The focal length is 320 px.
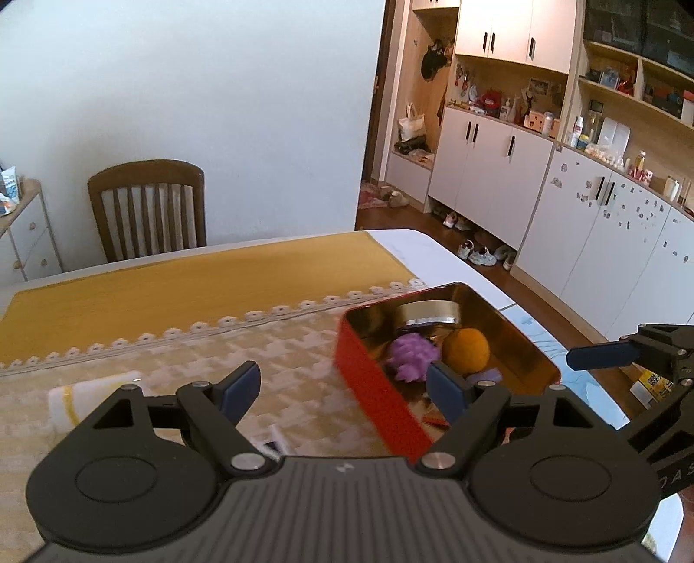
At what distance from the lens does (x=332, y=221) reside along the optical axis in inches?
56.06

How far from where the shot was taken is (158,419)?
82 millimetres

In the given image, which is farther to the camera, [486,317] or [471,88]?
[471,88]

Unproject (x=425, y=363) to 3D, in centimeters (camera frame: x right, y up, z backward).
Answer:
(7.9, -7.1, -30.1)

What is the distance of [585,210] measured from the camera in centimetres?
145.2

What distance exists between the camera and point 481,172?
2082 mm

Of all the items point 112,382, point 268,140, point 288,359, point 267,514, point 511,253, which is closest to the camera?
point 267,514

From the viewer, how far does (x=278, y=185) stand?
119.9 cm

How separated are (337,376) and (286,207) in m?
1.054

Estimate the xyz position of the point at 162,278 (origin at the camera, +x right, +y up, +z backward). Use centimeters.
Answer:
(-26.6, 1.6, -42.5)

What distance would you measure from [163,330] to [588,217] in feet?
6.650

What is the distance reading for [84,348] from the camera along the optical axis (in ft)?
0.978

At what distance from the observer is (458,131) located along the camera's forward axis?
2158 mm

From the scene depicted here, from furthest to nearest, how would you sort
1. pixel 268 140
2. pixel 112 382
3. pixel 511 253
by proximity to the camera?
pixel 511 253, pixel 268 140, pixel 112 382

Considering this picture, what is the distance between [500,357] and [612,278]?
1.687m

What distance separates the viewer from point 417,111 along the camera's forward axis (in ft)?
9.026

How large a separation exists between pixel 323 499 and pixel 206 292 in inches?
16.26

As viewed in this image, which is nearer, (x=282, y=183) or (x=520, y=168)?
(x=282, y=183)

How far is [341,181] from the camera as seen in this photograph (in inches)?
52.03

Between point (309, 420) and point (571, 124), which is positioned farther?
point (571, 124)

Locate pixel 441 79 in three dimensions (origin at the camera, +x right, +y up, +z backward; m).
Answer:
(0.904, 1.942, -2.434)

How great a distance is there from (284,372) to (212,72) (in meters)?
1.009

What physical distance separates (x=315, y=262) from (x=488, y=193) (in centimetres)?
201.8
